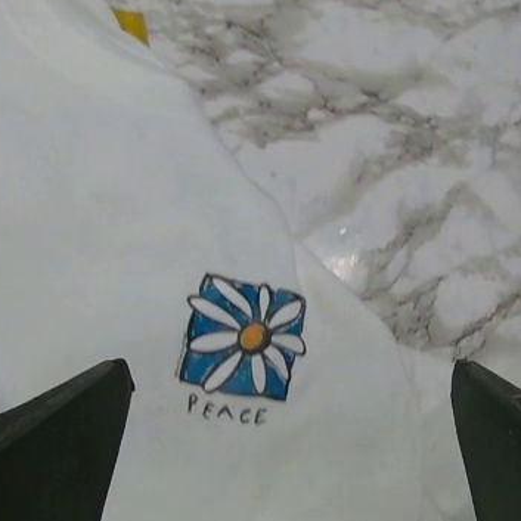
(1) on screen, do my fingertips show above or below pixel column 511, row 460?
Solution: Above.
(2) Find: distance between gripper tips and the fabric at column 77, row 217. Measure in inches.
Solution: 9.8 in.
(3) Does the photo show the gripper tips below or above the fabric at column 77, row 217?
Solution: Below.
